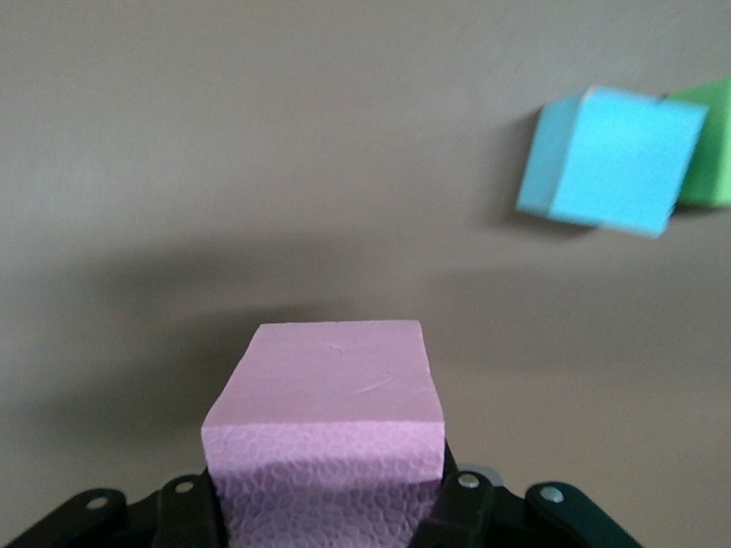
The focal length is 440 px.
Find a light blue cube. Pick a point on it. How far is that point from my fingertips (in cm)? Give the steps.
Where the fingertips would meet: pixel (338, 436), depth ~ 16.4 cm
Light blue cube: pixel (611, 160), depth ~ 21.3 cm
Ahead = object depth - fingertip depth = 21.3 - 16.4 = 4.9 cm
Right of the fingertips ~ 12.9 cm
Down from the fingertips ~ -11.6 cm
Distance = sqrt(ahead**2 + right**2 + down**2) = sqrt(4.9**2 + 12.9**2 + (-11.6)**2) = 18.0 cm
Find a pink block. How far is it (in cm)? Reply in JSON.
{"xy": [324, 422], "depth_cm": 10.7}
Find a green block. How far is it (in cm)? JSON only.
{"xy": [708, 144], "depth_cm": 21.9}
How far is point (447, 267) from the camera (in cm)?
28.7
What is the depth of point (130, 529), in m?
0.103
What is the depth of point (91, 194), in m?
0.286
